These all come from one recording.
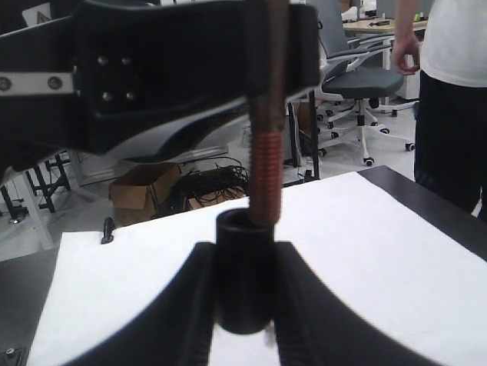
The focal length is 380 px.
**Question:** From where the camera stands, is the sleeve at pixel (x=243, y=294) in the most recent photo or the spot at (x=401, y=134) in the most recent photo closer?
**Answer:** the sleeve at pixel (x=243, y=294) in the most recent photo

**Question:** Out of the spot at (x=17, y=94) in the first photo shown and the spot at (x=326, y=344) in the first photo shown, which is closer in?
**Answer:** the spot at (x=326, y=344) in the first photo shown

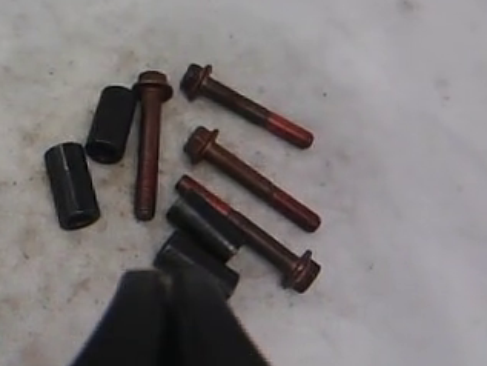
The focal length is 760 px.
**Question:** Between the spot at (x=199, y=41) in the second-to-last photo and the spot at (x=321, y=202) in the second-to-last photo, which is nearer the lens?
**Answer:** the spot at (x=199, y=41) in the second-to-last photo

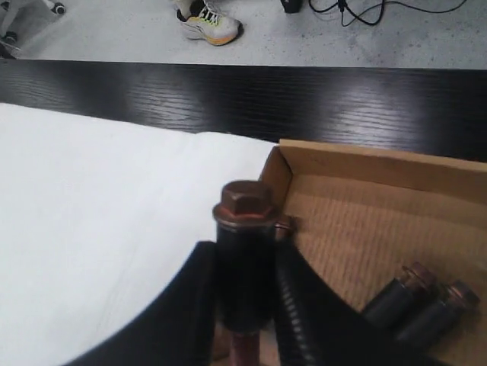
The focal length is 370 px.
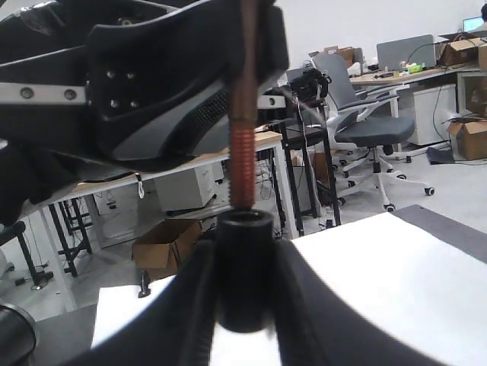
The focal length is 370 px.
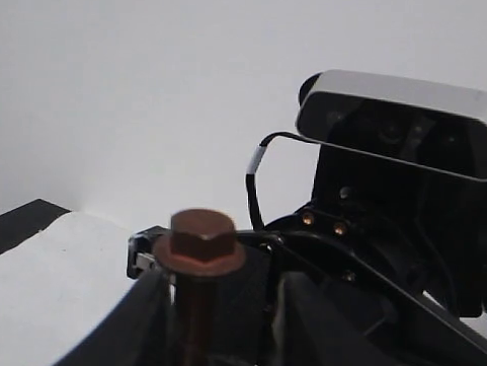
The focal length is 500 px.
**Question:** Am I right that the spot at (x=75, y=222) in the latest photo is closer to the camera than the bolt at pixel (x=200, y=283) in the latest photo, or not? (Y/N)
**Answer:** N

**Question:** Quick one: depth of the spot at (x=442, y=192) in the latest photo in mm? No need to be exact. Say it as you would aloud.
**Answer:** two hundred eighteen millimetres

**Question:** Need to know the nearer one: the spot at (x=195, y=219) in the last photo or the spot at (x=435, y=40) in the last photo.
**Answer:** the spot at (x=195, y=219) in the last photo

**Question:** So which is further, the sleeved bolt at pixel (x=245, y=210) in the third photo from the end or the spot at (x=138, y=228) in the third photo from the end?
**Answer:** the spot at (x=138, y=228) in the third photo from the end

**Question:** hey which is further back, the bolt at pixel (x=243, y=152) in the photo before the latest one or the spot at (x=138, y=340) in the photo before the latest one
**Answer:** the bolt at pixel (x=243, y=152) in the photo before the latest one

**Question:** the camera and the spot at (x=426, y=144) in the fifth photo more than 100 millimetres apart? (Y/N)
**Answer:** Y

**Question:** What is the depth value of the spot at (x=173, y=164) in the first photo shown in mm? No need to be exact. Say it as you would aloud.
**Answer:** two thousand three hundred fifteen millimetres

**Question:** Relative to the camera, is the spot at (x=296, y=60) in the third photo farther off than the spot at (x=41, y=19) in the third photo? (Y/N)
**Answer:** N

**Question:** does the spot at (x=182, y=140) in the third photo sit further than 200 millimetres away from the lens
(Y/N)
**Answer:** Y

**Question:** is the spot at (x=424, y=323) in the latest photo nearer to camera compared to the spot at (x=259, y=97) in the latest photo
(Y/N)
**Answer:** Y

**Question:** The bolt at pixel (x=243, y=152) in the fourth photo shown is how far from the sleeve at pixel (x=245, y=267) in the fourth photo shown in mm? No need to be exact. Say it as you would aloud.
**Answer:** thirty-four millimetres

